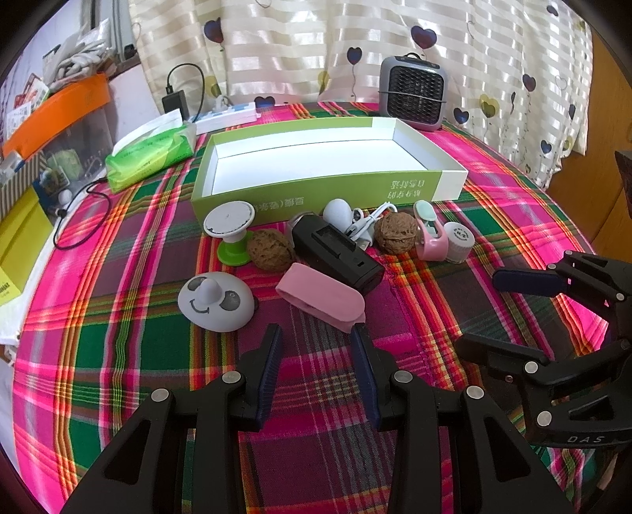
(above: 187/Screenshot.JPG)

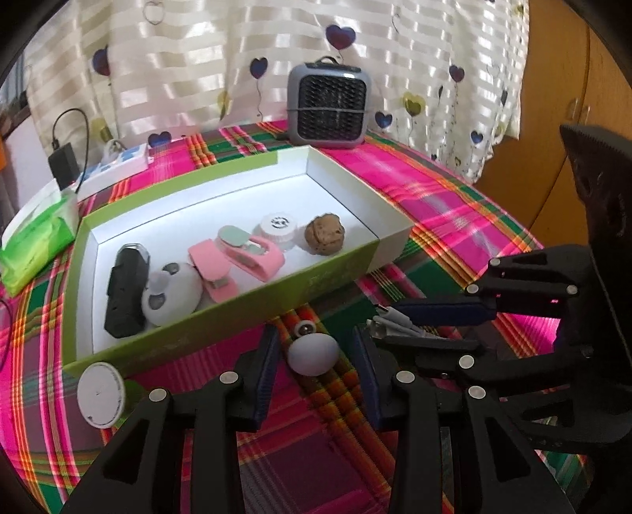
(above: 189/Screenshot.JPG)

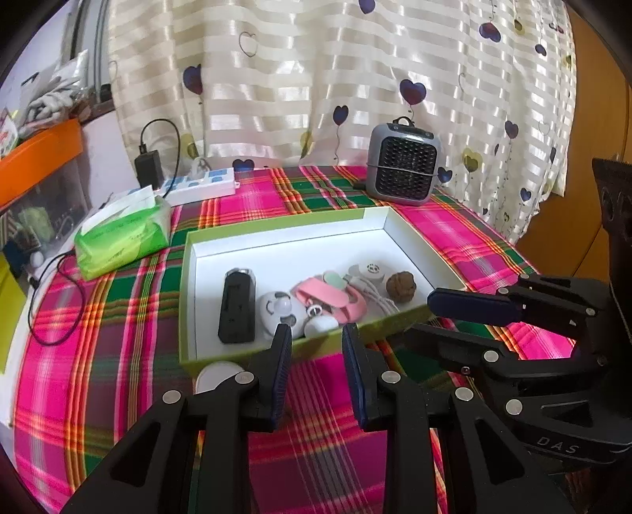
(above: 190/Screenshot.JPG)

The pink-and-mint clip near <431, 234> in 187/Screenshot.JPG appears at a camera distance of 15 centimetres.
